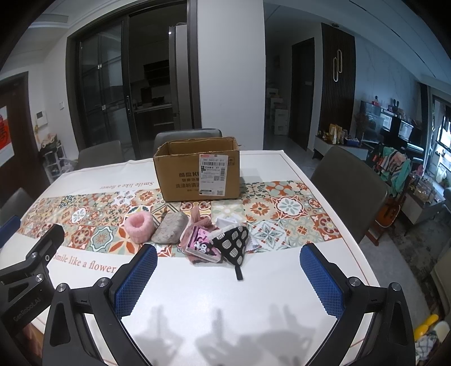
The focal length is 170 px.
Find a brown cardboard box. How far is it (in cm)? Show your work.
Position in the image: (176, 160)
Opposite edges: (156, 172), (239, 167)
Size in pixels = √((239 − 156)² + (172 − 167)²) = 83 px
Physical size ≈ 22.8 cm
Distance from the camera = focal length × physical size ÷ size in pixels = 170 × 22.8 ÷ 83 = 46.7 cm
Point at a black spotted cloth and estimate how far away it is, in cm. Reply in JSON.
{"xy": [230, 243], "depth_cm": 31.8}
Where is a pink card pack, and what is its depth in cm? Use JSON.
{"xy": [199, 245], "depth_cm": 32.3}
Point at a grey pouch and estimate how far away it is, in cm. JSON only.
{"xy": [172, 225], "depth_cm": 38.7}
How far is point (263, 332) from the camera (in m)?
0.22
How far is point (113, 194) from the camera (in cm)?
55.9
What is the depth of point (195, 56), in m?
1.13
